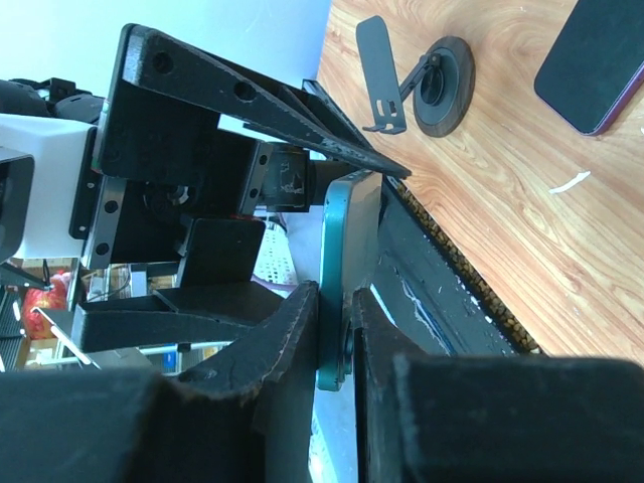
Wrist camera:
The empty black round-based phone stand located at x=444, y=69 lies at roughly 395 millimeters from the camera.
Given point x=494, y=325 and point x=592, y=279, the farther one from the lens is point x=494, y=325.
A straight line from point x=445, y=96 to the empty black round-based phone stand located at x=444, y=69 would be 25 millimeters long.
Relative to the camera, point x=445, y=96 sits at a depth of 395 millimeters.
